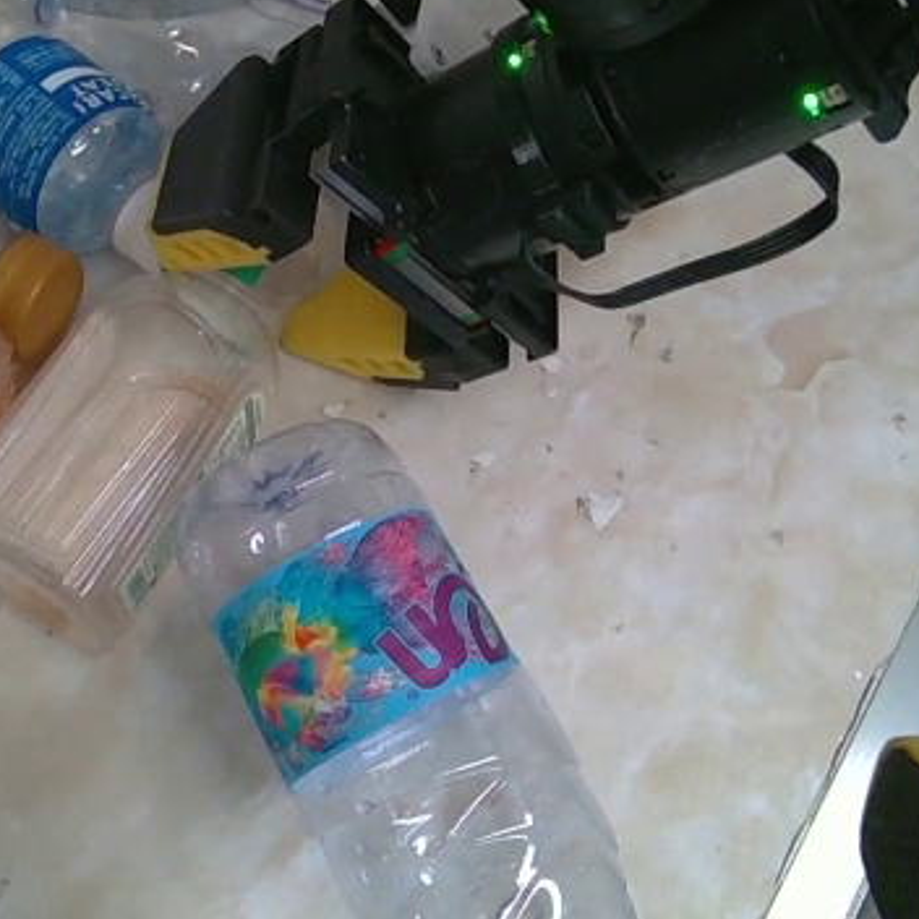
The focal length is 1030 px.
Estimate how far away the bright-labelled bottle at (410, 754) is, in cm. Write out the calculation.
True span ≈ 6.6 cm
Opposite edges: (303, 815), (534, 684)
Apparent span = √((534 - 303)² + (815 - 684)²) = 266 px
Depth = focal length × true span / apparent span = 1030 × 6.6 / 266 = 25.6 cm
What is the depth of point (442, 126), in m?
0.261
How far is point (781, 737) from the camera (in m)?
0.313
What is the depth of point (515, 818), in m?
0.248
